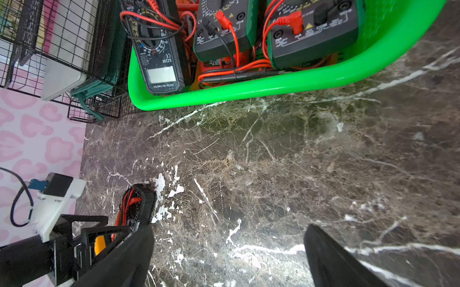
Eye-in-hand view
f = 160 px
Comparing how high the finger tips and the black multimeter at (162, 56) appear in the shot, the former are lower.
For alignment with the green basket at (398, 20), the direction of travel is right.
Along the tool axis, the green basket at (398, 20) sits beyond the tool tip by 3.0 inches.
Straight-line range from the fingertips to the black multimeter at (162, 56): 8.3 inches.
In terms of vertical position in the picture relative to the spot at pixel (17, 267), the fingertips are further up.
